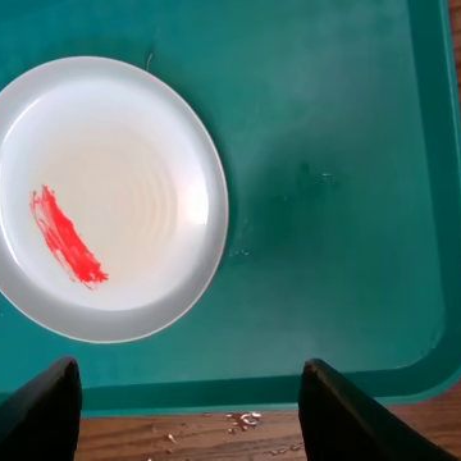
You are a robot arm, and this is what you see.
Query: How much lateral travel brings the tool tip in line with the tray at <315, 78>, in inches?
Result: Right 2.9 in.
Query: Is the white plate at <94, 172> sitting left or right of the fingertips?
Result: Left.
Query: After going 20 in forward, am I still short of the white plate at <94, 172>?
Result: No.
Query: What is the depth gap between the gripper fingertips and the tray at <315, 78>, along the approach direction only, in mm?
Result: Approximately 186 mm.
